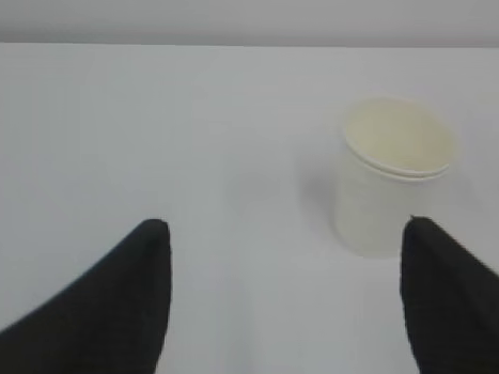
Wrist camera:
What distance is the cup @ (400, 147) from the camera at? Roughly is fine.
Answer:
About 32 centimetres.
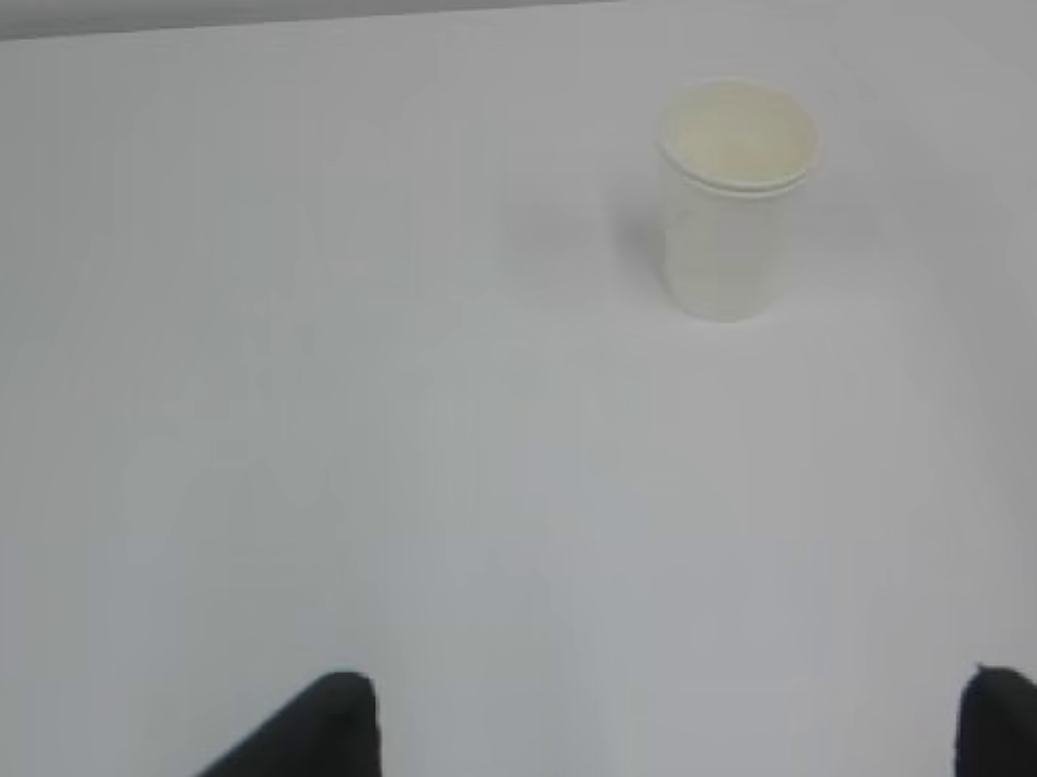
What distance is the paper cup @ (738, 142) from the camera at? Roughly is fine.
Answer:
About 47 centimetres.
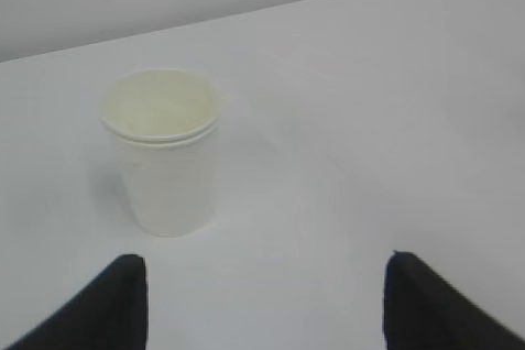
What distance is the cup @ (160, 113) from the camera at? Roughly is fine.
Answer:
About 33 centimetres.
